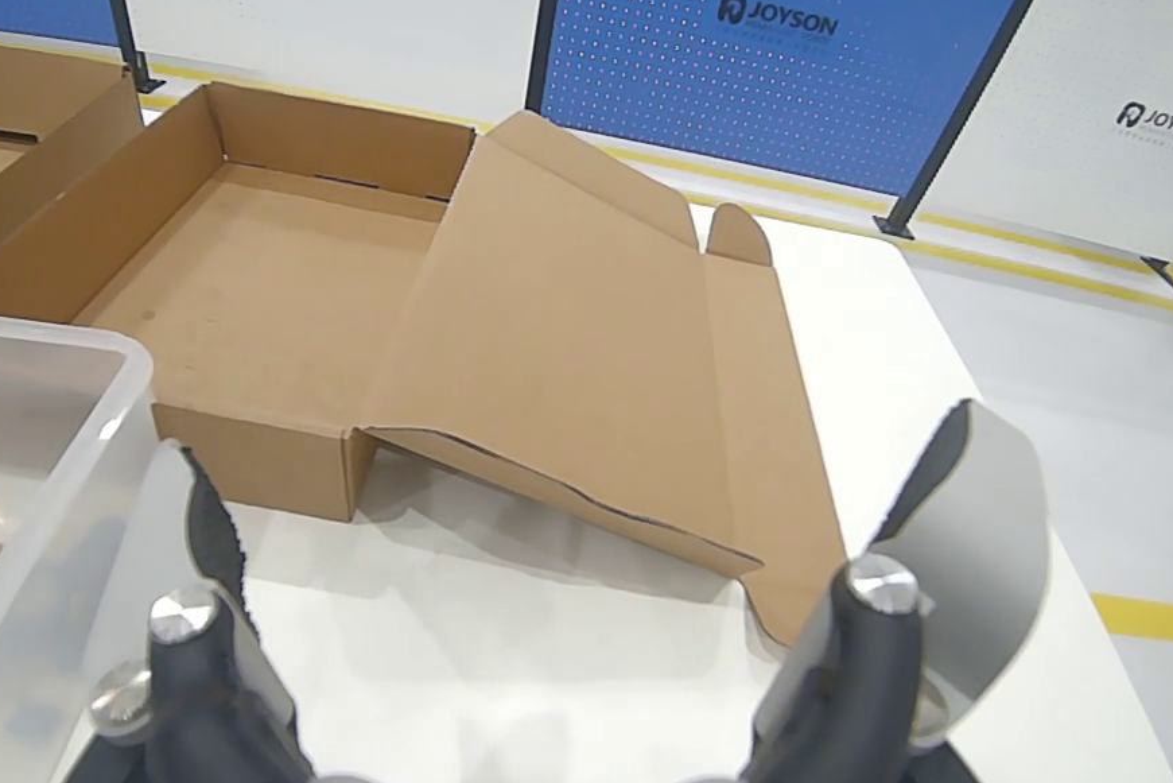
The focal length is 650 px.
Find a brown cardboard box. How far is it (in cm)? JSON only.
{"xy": [544, 333], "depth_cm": 35.7}
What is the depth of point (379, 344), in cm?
40.6
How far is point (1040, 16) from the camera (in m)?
1.930
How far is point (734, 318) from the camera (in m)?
0.477
